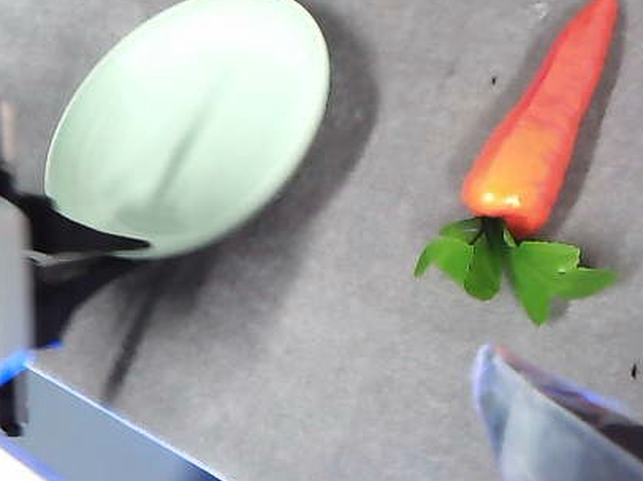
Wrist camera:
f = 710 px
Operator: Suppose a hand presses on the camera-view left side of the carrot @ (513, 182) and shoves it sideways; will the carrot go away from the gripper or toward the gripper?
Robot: Away from the gripper
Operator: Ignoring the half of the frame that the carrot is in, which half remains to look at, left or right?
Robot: Left
